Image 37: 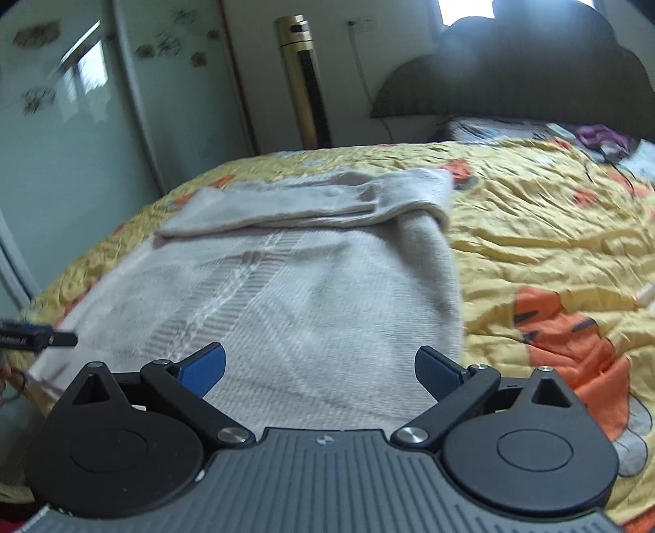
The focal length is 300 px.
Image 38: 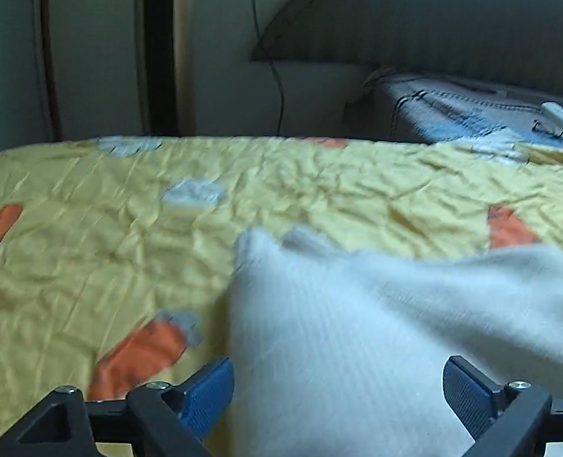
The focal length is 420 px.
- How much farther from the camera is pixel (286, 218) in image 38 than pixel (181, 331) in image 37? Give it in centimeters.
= 15.6
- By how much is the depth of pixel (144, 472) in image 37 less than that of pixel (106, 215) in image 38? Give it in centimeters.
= 39.0
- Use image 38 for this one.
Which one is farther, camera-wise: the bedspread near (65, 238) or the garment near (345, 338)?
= bedspread
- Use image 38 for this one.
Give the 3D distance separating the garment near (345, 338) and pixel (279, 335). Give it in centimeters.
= 3.3
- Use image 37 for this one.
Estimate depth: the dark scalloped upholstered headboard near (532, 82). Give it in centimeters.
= 106.5
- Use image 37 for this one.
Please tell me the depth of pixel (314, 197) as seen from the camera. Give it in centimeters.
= 47.3
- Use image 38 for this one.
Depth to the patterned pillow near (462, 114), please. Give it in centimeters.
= 86.2
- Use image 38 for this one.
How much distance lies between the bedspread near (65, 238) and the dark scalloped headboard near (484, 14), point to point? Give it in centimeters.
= 142.9
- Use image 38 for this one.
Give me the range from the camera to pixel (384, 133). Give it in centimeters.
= 110.0
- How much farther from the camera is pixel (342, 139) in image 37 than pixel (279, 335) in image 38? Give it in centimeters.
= 136.1
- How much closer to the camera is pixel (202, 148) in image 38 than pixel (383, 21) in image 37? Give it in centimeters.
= 54.0
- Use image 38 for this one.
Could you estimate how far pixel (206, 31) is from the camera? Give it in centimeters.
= 119.7
